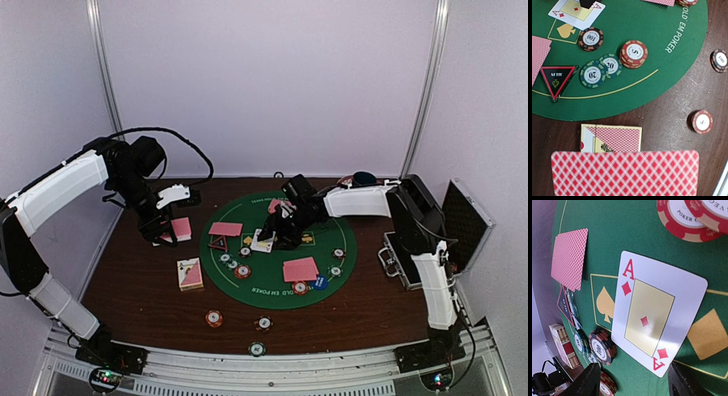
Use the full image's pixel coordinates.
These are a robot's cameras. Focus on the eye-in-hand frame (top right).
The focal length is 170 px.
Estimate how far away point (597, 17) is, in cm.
25.2
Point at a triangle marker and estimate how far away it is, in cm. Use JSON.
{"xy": [558, 79], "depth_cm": 24.7}
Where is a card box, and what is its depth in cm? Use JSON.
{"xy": [610, 138], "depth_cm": 25.0}
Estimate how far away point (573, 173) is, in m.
0.067
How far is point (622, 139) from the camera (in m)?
0.250
